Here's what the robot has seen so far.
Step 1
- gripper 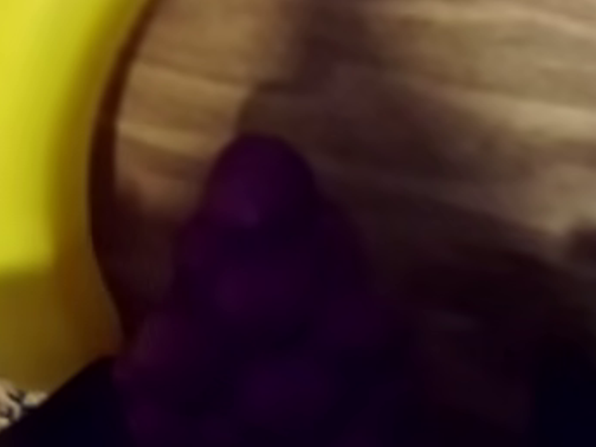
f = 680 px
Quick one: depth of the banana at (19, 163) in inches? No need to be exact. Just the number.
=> 4
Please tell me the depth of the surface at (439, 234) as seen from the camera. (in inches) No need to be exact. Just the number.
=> 5
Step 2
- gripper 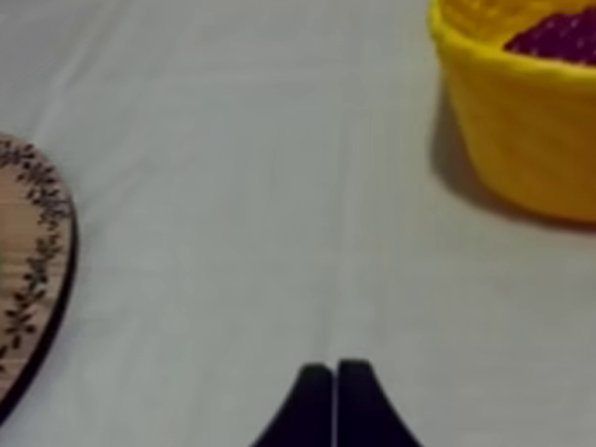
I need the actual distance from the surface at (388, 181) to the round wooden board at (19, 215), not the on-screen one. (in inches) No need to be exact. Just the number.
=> 9
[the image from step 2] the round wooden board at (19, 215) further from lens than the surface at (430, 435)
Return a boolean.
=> True
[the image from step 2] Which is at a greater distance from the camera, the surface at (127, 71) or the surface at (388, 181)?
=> surface at (127, 71)
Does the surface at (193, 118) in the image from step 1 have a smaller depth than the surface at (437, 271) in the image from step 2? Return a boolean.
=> True
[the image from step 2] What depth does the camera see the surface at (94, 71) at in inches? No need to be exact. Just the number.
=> 20
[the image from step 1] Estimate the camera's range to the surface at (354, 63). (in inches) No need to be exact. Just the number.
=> 5
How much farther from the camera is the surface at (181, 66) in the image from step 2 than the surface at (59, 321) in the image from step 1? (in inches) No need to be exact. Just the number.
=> 15
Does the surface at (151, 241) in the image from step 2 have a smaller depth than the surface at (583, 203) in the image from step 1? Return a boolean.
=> False
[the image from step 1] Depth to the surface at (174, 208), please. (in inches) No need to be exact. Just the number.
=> 5
